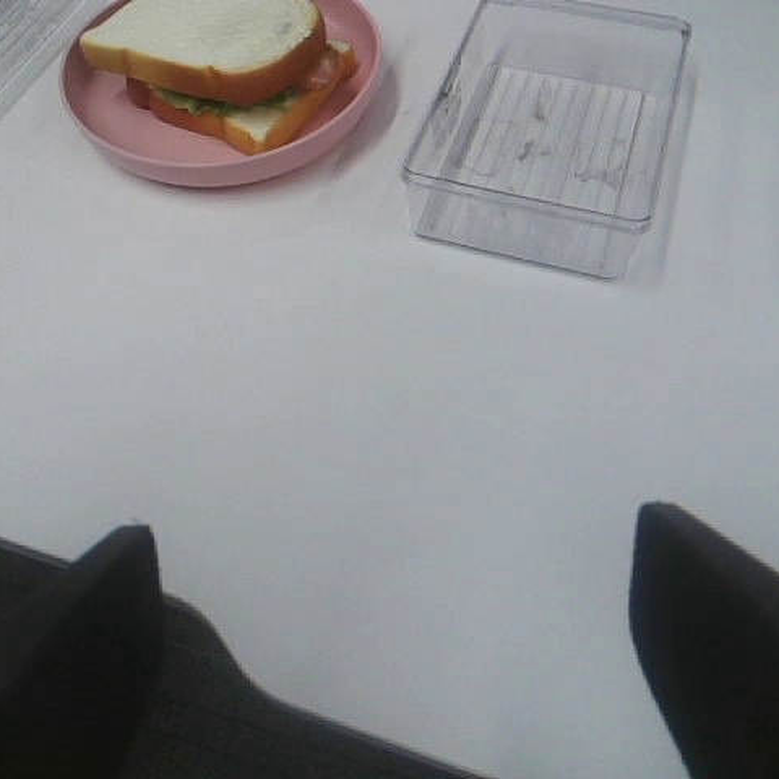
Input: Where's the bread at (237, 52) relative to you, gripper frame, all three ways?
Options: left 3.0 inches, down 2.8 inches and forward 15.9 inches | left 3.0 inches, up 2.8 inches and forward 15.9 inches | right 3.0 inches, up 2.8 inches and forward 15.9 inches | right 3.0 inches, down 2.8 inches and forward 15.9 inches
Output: left 3.0 inches, up 2.8 inches and forward 15.9 inches
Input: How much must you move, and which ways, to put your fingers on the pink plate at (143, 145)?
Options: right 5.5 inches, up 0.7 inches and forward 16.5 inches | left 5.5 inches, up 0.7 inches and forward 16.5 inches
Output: left 5.5 inches, up 0.7 inches and forward 16.5 inches
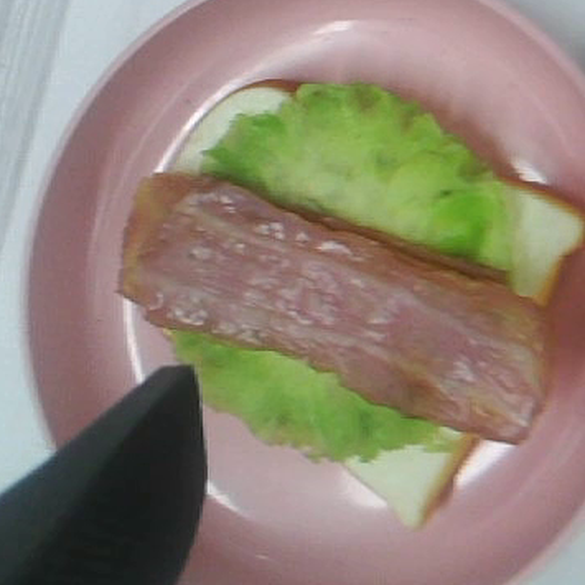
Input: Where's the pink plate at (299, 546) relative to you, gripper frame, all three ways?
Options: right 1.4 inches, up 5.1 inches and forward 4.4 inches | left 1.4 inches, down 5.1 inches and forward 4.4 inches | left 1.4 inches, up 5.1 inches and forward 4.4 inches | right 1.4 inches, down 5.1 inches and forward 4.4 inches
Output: left 1.4 inches, down 5.1 inches and forward 4.4 inches
